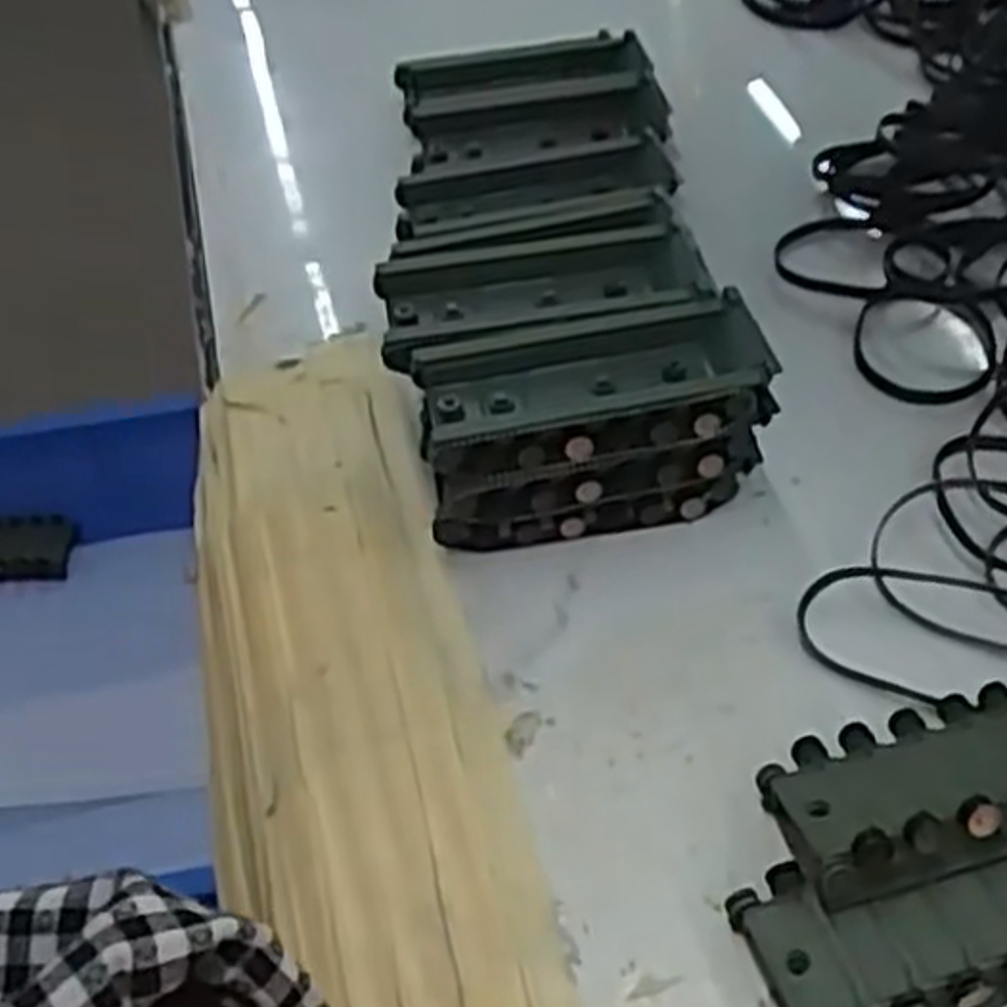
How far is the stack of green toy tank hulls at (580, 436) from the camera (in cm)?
38.8
